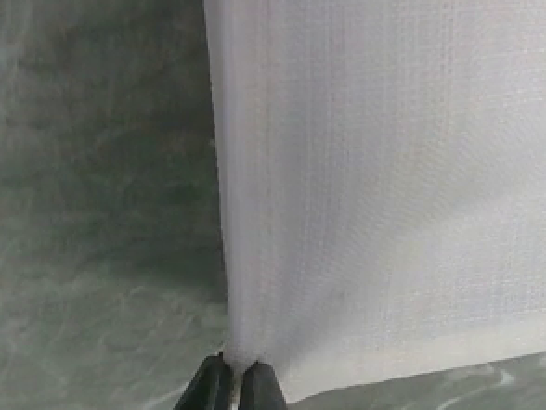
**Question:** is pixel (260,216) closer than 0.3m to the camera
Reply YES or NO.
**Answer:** YES

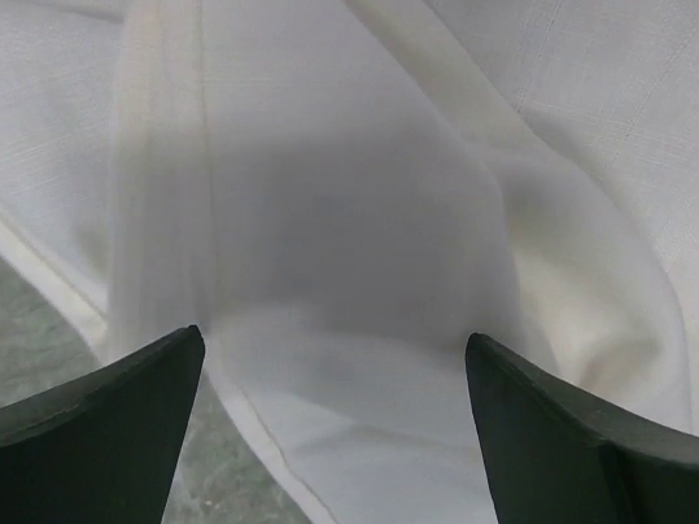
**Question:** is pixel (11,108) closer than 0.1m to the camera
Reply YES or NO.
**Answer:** NO

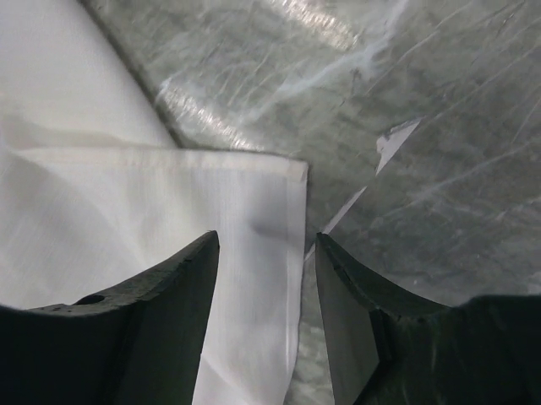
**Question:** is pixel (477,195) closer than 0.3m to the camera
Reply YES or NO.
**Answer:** YES

